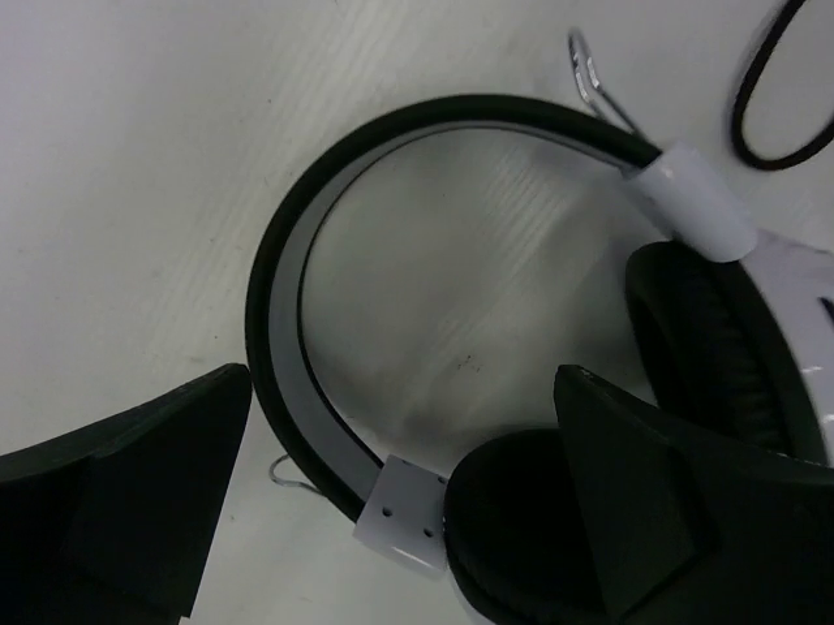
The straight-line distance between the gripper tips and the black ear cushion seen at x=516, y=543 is 7 cm.
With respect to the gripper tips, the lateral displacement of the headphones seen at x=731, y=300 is 9 cm to the right.
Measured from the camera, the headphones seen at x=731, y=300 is 13 cm away.
